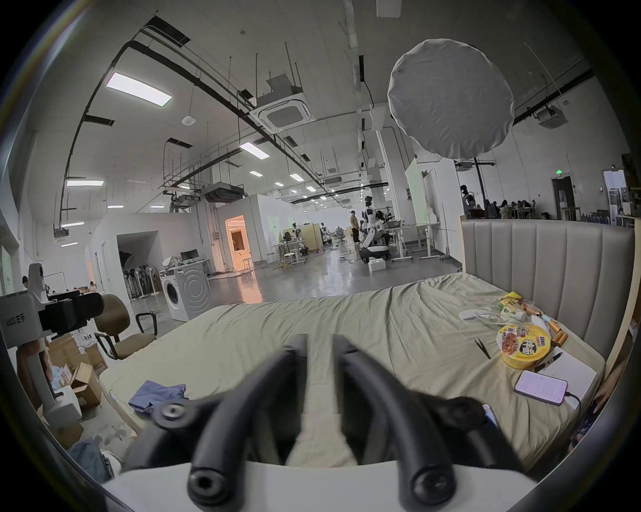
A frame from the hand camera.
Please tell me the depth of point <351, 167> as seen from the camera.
~749.1 cm

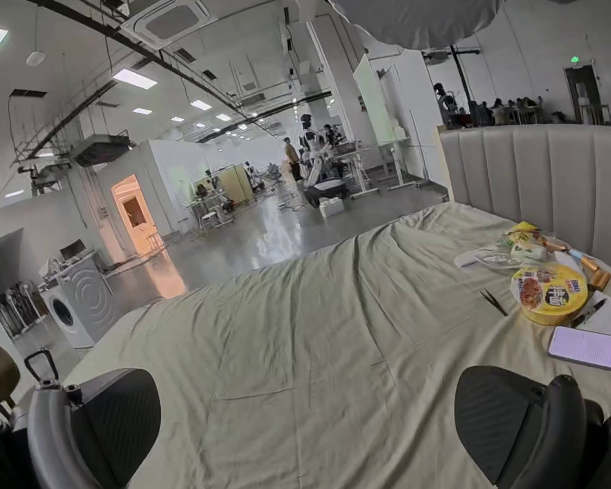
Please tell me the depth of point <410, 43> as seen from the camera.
~97.9 cm

